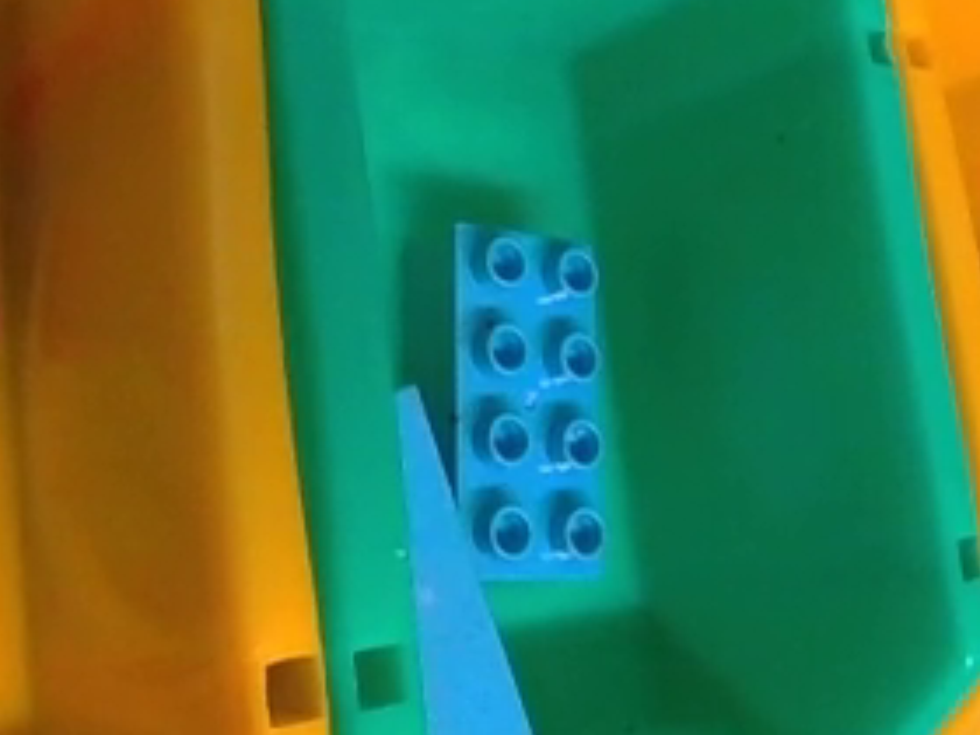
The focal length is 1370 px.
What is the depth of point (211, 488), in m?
0.16
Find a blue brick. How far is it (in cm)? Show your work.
Position in the image: (530, 351)
Edge pixels: (520, 233), (533, 580)
Span in the image = √((533 − 520)² + (580 − 233)²) = 347 px
Real span ≈ 6.2 cm
Depth = focal length × real span / span in the image = 1370 × 6.2 / 347 = 24.5 cm
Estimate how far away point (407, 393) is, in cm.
21.9
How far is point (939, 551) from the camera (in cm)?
22.4
